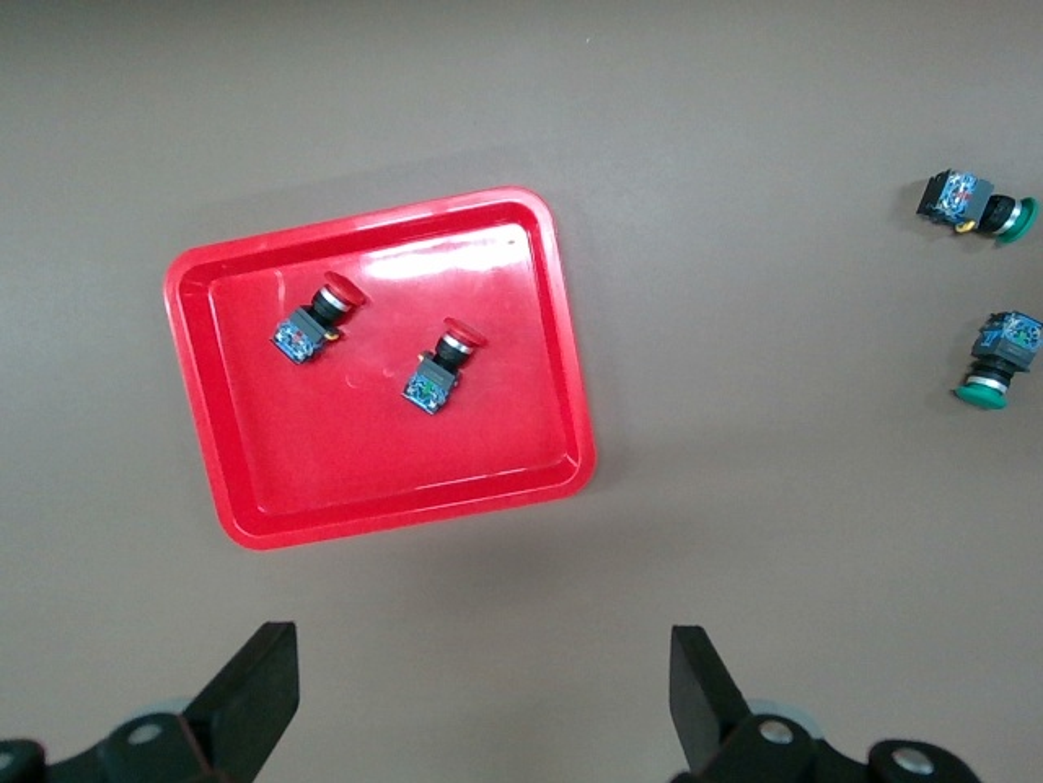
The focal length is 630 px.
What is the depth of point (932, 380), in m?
0.554
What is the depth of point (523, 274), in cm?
55.0
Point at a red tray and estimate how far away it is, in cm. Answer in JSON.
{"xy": [316, 449], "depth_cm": 56.9}
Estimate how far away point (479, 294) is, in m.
0.552
